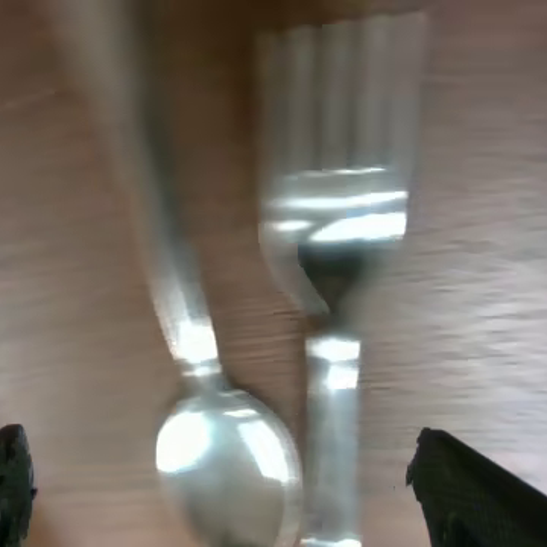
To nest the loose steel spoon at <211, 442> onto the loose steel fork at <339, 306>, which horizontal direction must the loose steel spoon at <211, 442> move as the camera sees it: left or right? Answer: right
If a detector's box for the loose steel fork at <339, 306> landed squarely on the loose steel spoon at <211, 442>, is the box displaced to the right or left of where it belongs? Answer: left
